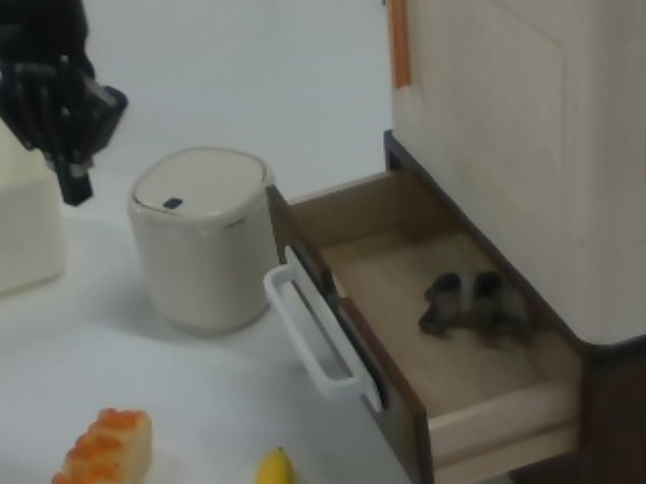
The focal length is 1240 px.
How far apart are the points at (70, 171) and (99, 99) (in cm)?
7.7
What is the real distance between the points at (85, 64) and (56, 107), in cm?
3.8
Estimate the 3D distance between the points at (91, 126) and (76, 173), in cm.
5.7
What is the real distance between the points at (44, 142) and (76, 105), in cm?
5.1
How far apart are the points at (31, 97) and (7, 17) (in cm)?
7.6
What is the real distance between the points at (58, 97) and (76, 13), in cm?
6.2
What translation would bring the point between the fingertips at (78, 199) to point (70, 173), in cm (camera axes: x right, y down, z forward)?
-0.3, -1.9, -2.3
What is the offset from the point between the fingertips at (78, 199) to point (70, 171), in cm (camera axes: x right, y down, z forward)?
-0.3, -2.0, -2.3
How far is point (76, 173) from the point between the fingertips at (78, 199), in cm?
3.2
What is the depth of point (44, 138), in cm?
91.6
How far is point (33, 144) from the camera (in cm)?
92.7
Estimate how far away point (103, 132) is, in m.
0.886
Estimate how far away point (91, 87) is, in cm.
87.0
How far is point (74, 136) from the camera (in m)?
0.925
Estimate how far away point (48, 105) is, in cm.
88.5
